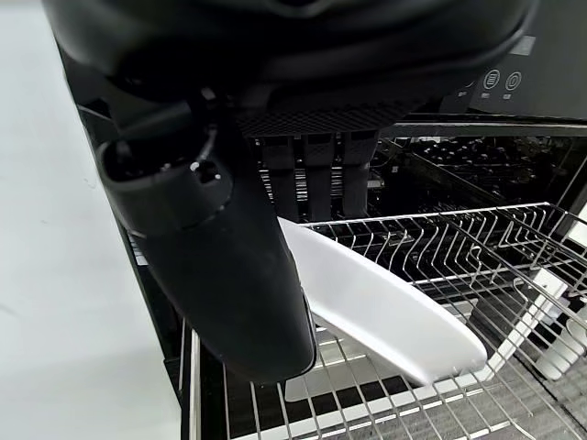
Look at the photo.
> Find out if pixel x=350, y=120 is farther than 4 cm from the camera
yes
> Tell me how far into the scene pixel x=339, y=130 sits, measured from the camera.
roughly 9.5 cm
> i need the depth for pixel x=194, y=27
roughly 4.2 cm
> How far away does pixel x=481, y=59 sit from the point where this was shot?
roughly 4.6 cm
> What depth would a depth sensor at the camera report for pixel x=198, y=410?
roughly 18.9 cm
